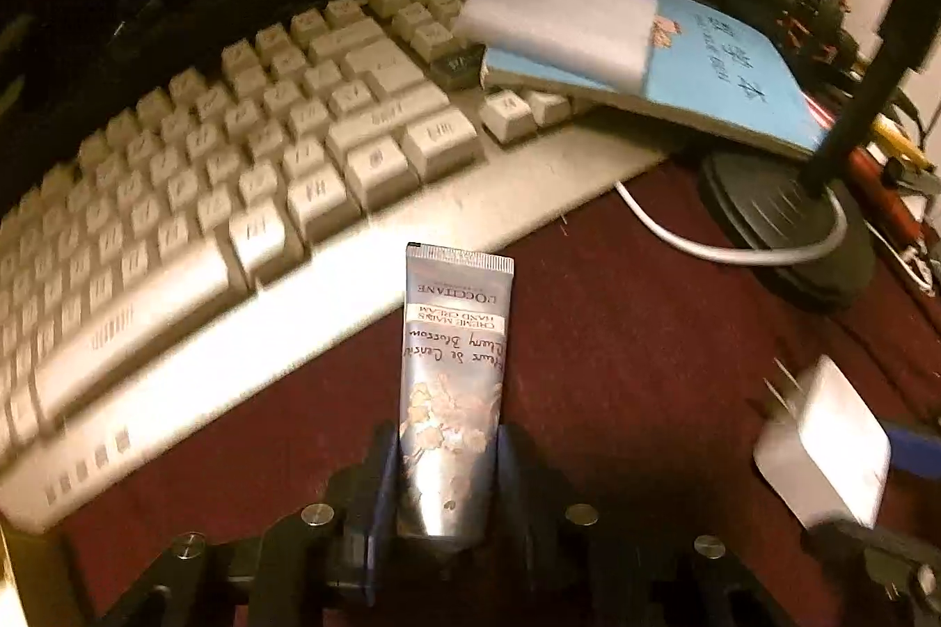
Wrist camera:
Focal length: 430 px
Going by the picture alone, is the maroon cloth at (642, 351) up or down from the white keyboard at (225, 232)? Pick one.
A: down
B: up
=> A
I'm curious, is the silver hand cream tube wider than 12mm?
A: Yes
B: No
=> A
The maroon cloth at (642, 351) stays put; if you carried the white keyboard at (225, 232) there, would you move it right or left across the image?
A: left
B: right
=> B
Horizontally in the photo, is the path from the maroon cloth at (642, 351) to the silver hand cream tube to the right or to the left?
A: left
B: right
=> A
